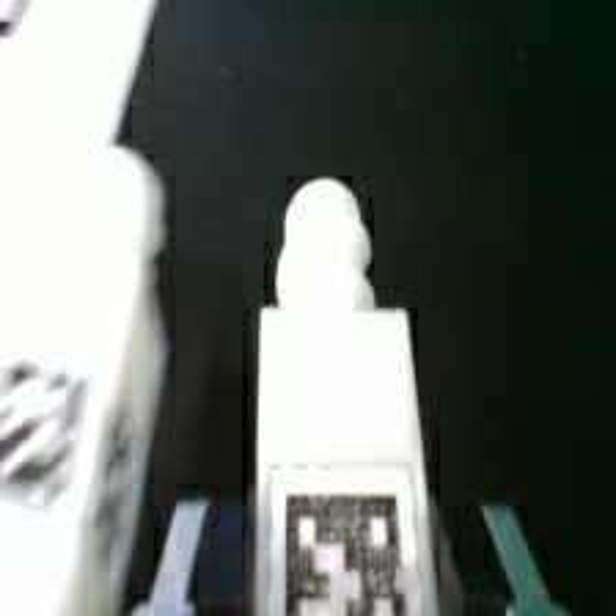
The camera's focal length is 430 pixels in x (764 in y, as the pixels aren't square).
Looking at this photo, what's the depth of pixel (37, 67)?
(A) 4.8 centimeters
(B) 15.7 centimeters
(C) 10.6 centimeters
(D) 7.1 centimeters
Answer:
B
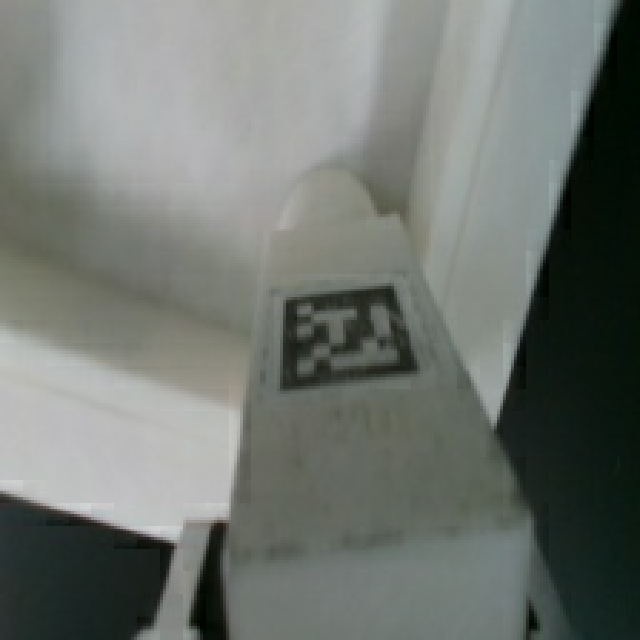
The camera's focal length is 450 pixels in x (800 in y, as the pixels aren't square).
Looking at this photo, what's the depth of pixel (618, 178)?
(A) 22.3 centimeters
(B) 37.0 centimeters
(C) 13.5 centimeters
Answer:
C
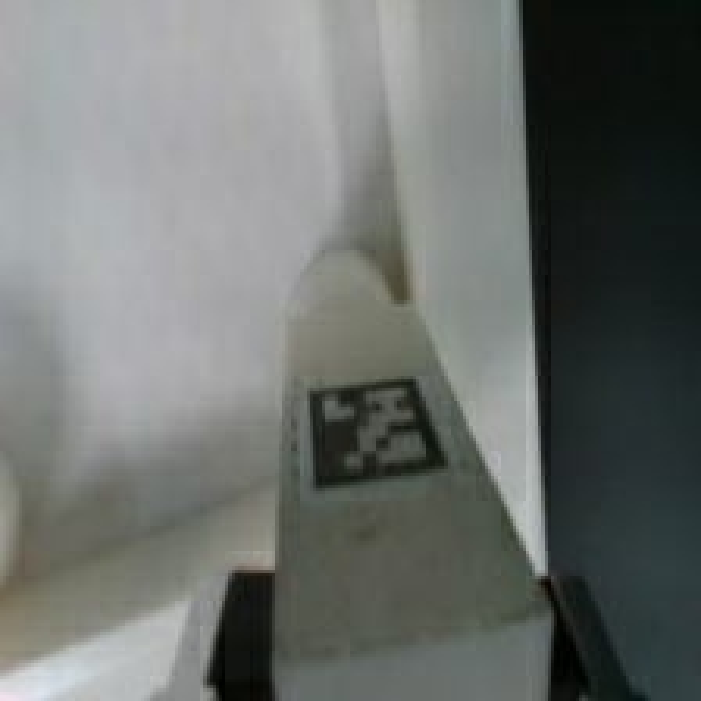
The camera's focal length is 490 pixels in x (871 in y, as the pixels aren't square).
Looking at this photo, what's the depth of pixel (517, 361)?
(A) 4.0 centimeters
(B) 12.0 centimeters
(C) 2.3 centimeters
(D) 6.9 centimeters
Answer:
B
